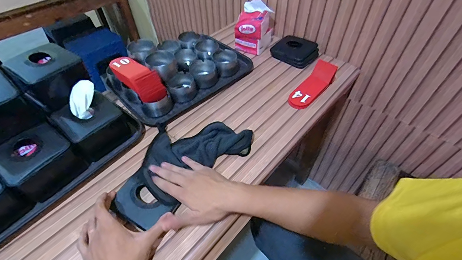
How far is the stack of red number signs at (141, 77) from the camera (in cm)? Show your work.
Opposite edges: (116, 58), (161, 99)
Actual size: about 16.4 cm
Apparent size = sqrt((161 - 116)^2 + (99 - 58)^2) = 61 px
Focal length: about 240 px
Distance = focal length * actual size / apparent size = 240 * 16.4 / 61 = 64.5 cm
